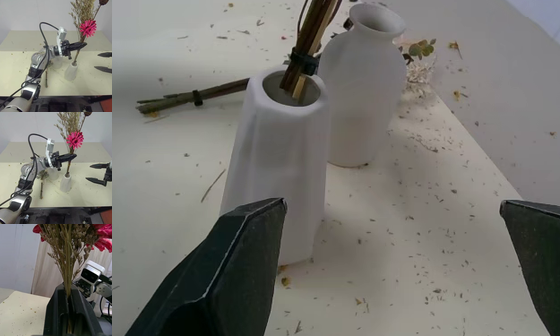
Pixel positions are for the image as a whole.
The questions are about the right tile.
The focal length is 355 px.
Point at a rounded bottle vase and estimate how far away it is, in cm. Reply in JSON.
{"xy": [360, 85], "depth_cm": 28.1}
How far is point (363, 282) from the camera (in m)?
0.280
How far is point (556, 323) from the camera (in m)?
0.079
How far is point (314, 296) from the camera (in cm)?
26.2
